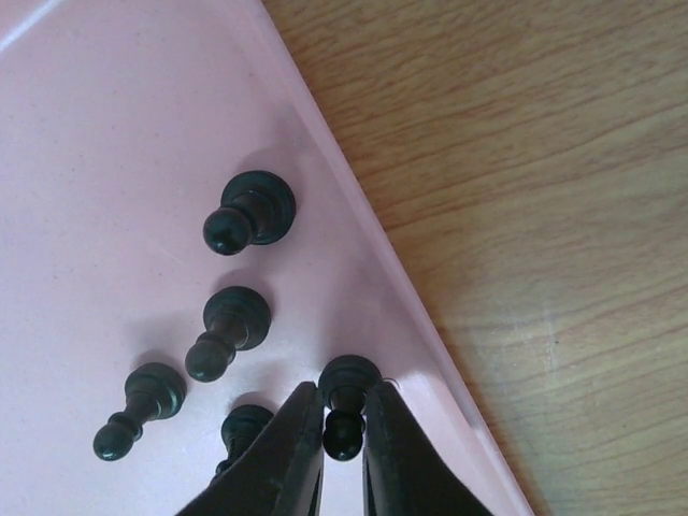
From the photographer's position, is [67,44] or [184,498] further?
[184,498]

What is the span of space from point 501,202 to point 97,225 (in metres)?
0.092

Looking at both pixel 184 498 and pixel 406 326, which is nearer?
pixel 406 326

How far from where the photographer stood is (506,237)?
0.090 m

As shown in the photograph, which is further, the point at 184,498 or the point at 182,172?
the point at 184,498

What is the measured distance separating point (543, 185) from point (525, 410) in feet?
0.186

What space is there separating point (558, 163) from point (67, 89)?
0.338 feet

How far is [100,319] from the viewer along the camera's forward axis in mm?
108

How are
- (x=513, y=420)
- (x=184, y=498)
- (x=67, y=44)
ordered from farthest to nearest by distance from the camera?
(x=184, y=498), (x=513, y=420), (x=67, y=44)

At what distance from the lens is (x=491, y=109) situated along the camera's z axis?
8.2 centimetres

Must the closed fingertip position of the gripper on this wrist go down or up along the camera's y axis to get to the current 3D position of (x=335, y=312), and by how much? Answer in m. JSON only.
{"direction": "up", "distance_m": 0.021}

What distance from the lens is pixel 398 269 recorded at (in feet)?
0.309

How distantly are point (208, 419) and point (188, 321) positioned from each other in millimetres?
30

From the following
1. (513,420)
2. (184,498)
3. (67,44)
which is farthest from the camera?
(184,498)

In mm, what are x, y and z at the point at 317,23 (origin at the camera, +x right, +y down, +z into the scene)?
(-5, -45, 81)

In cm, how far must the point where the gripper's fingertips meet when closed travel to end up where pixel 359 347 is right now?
1.4

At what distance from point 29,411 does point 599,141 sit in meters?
0.163

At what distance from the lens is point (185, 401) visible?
0.114 m

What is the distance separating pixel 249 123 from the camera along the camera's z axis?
86 millimetres

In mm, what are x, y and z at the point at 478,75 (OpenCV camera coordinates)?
(26, -35, 80)

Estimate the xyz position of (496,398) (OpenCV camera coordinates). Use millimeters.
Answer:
(38, 35, 105)

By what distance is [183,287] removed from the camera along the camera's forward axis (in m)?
0.101

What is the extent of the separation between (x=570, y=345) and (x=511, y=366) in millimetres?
14

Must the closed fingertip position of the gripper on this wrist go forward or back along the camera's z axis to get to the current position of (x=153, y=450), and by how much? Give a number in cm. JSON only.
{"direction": "forward", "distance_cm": 2.7}

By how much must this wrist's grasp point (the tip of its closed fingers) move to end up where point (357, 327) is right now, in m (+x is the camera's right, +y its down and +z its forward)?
(0.002, -0.017, 0.004)

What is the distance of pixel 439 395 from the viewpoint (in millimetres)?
102

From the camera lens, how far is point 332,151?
86 mm
